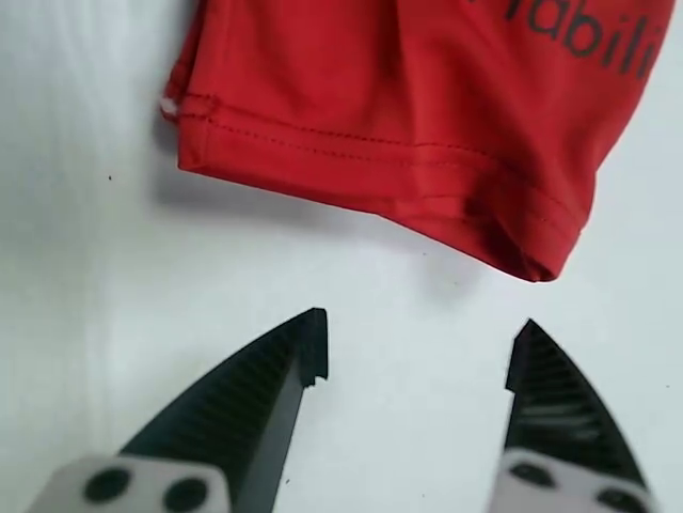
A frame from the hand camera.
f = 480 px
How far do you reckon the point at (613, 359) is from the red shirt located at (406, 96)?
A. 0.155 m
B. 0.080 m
A

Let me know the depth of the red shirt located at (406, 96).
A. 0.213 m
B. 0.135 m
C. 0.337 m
B

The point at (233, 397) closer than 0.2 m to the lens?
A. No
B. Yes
B

